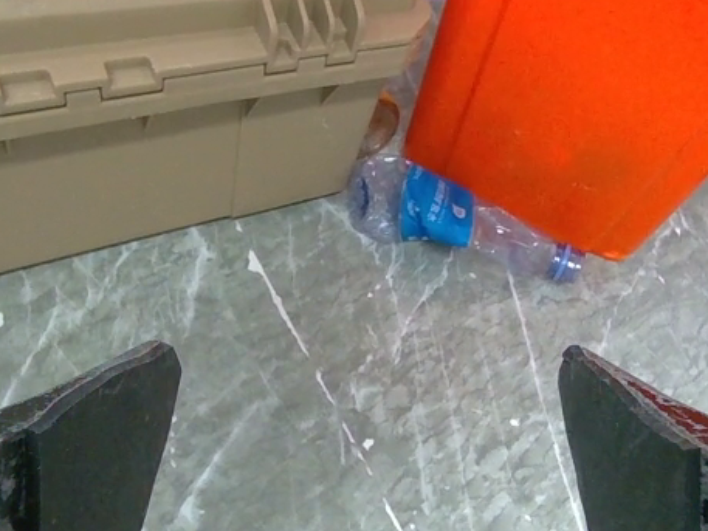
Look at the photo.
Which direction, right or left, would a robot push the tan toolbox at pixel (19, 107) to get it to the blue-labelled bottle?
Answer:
Right.
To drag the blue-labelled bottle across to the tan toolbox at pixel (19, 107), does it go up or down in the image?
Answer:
Up.
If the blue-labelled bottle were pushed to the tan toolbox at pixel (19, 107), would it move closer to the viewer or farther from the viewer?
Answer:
Closer.
